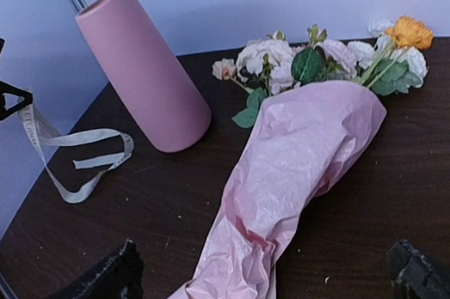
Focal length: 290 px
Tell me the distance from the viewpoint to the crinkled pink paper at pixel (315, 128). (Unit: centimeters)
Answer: 29.1 centimetres.
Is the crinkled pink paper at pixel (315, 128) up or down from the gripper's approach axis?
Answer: Down.
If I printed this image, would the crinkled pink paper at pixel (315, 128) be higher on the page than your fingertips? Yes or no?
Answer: Yes.
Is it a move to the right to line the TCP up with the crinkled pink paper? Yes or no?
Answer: Yes.
